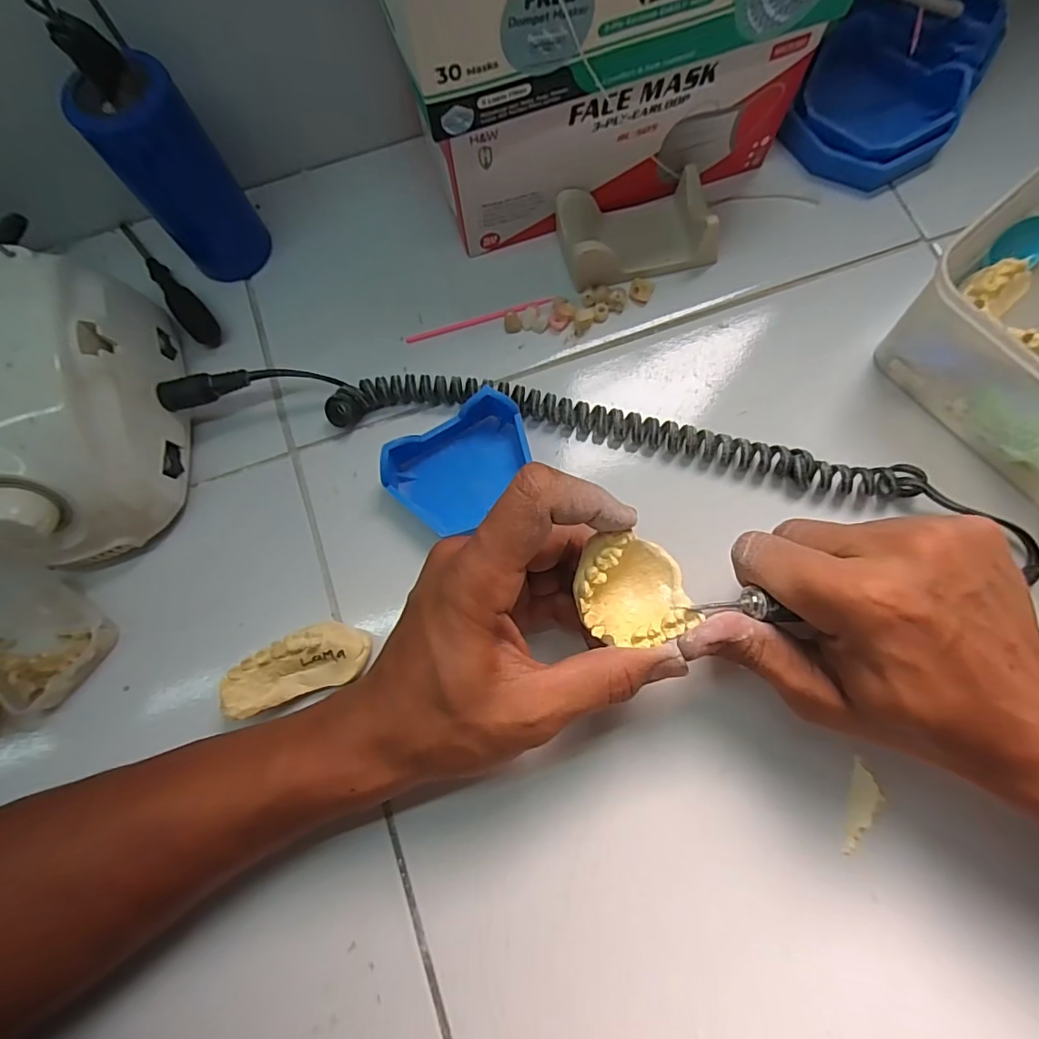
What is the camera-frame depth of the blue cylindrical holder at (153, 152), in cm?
28.8
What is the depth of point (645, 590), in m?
0.214
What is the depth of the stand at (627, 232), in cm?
31.4
